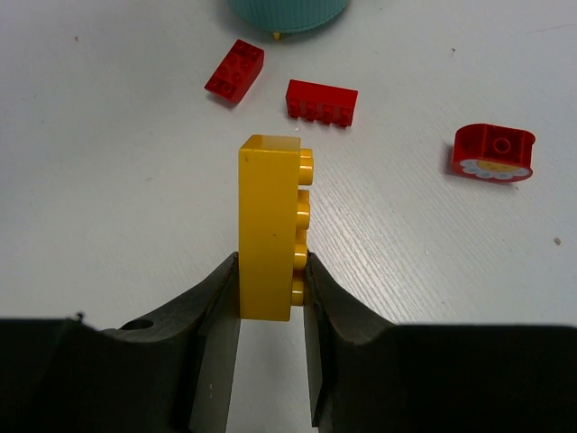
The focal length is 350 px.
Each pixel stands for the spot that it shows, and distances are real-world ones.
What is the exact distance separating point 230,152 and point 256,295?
24.1 centimetres

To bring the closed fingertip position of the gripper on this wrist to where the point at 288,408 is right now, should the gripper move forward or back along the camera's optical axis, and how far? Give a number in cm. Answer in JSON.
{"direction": "forward", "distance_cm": 13.6}

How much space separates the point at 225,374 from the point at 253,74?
318mm

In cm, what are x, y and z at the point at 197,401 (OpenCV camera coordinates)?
(-1.8, 3.6, 7.0)

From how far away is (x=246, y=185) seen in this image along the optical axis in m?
0.114

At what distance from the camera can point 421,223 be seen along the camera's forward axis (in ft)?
1.031

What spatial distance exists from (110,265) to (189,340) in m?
0.299

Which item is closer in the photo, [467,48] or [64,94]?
[467,48]

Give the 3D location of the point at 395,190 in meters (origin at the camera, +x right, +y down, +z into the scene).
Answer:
(0.098, -0.028, 0.323)

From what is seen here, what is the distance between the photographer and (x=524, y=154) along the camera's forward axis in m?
0.282

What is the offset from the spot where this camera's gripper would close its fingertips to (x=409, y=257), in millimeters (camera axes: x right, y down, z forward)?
(112, 15, 158)

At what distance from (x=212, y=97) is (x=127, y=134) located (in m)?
0.095

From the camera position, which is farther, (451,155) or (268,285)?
(451,155)

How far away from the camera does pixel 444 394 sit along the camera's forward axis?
0.030 m

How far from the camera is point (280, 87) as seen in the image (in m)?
0.358

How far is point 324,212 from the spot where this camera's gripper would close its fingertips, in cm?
18.0

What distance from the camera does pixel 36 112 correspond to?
1.230 feet

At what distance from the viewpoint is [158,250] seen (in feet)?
1.072

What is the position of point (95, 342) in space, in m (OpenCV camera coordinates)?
(-0.021, 0.013, 0.038)

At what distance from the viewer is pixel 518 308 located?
0.291m

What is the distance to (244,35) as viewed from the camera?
377 millimetres

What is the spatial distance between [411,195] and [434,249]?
5.2cm

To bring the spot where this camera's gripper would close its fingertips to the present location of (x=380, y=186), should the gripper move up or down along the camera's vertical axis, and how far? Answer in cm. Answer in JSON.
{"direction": "up", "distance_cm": 4.9}

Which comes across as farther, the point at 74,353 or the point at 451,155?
the point at 451,155

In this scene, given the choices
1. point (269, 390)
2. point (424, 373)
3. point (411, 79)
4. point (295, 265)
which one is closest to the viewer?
point (424, 373)

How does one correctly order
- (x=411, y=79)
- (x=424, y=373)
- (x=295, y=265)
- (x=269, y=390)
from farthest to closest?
1. (x=411, y=79)
2. (x=269, y=390)
3. (x=295, y=265)
4. (x=424, y=373)

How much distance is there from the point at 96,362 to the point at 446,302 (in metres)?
0.305
